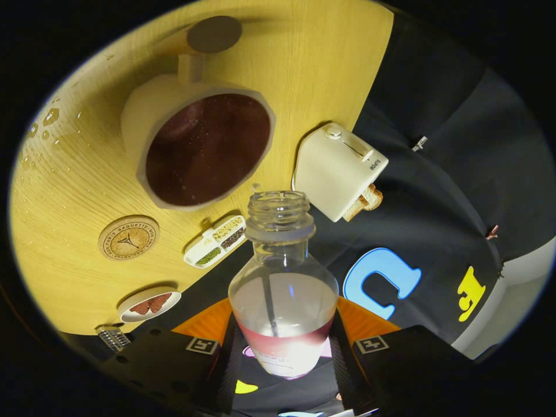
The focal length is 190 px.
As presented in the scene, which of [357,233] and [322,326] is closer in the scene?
[322,326]

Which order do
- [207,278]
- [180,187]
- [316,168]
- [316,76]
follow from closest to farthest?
[180,187] < [316,76] < [316,168] < [207,278]

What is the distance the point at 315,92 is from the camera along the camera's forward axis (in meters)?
0.253

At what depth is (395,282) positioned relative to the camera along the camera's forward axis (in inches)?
22.09

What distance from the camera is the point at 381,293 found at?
1.801ft

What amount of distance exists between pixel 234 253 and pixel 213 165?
1.796 feet

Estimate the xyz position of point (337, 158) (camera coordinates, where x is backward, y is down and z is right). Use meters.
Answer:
(-0.320, -0.105, 0.107)

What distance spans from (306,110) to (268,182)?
193 millimetres

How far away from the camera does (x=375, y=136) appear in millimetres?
822

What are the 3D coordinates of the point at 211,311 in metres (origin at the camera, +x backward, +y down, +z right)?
(-0.101, 0.076, -0.044)

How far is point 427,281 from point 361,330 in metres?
0.799

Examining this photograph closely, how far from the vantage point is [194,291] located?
566 mm

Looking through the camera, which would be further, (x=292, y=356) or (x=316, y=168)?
(x=316, y=168)

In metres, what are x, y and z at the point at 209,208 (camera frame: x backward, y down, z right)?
(-0.314, 0.000, -0.118)

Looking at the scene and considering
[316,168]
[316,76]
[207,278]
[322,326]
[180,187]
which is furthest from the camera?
[207,278]

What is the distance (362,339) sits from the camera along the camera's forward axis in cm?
6.0

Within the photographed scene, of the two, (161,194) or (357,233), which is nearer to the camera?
(161,194)

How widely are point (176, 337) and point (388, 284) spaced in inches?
28.46

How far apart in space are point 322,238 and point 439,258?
0.575 metres

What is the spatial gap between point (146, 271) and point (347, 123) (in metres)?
0.599

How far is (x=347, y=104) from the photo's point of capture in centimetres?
34.5

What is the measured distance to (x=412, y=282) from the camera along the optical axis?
556 mm

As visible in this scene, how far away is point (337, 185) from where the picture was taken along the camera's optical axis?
344mm
